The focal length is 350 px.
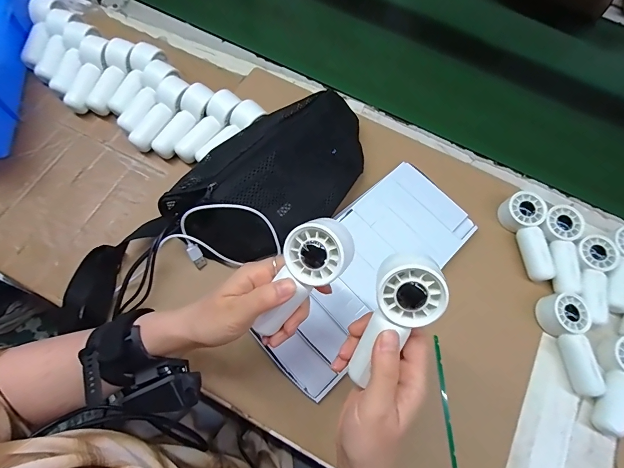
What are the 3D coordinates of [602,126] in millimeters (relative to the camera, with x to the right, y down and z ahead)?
(496, -183, 595)

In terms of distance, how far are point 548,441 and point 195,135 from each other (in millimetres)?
545

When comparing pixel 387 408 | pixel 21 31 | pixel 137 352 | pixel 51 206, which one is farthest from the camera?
pixel 21 31

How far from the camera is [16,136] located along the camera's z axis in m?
0.47

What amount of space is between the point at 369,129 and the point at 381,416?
374 mm

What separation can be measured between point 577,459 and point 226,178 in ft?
1.59

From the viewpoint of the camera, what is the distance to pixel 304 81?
21.64 inches

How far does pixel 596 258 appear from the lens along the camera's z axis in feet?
1.41

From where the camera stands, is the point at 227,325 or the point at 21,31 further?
the point at 21,31

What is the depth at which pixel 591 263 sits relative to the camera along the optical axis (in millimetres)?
429

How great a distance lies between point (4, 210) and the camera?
44.0cm

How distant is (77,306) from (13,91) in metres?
0.32

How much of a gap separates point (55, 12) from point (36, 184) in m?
0.25

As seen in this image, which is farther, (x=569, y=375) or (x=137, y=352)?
(x=569, y=375)

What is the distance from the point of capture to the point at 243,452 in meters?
0.46

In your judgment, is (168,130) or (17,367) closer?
(17,367)

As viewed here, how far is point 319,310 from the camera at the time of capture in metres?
0.41

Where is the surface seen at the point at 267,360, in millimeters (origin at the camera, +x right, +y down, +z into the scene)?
(-50, 142, 397)

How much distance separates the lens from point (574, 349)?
1.297 ft

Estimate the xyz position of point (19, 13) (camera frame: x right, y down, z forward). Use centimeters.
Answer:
(-40.4, -30.5, 49.1)

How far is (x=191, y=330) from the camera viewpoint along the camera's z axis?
10.98 inches

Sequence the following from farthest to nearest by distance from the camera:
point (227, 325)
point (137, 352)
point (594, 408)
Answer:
point (594, 408) → point (137, 352) → point (227, 325)

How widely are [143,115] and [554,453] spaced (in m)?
0.63
